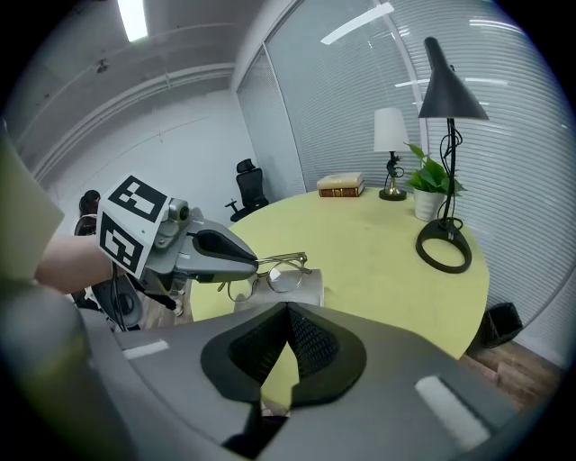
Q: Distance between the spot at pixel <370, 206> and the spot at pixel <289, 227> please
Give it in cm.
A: 34.9
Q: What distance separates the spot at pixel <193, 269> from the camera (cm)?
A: 12.5
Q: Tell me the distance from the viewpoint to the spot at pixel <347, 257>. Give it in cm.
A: 30.6
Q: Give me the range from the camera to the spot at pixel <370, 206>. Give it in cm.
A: 50.8
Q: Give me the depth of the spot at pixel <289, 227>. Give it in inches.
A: 20.8
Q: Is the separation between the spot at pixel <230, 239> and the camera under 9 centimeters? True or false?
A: false
